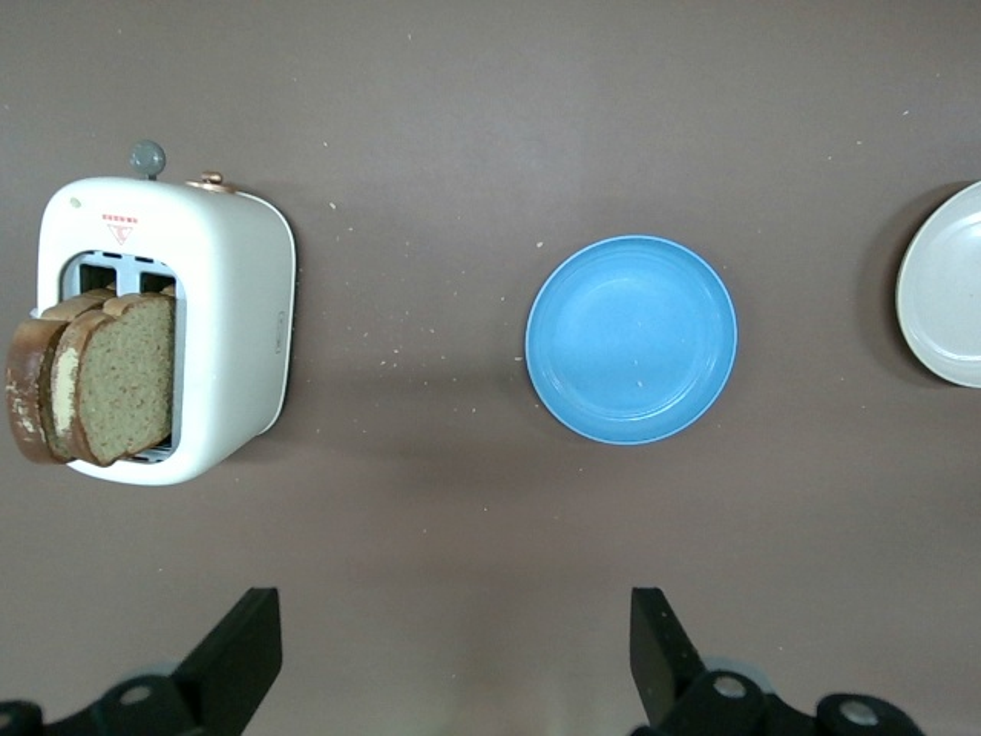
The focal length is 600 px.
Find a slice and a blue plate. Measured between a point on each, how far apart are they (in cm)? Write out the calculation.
Slice: at (114, 359), depth ≈ 37.8 cm
Blue plate: at (632, 321), depth ≈ 57.1 cm
Gap in the image plane ≈ 37.8 cm
Depth gap = 57.1 − 37.8 = 19.3 cm
Straight-line distance = √(gap in the image plane² + depth gap²) = √(37.8² + 19.3²) = 42.4 cm
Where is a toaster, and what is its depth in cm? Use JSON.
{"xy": [206, 238], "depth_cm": 40.6}
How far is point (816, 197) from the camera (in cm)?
55.2
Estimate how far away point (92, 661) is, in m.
0.66
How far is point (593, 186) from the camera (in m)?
0.55
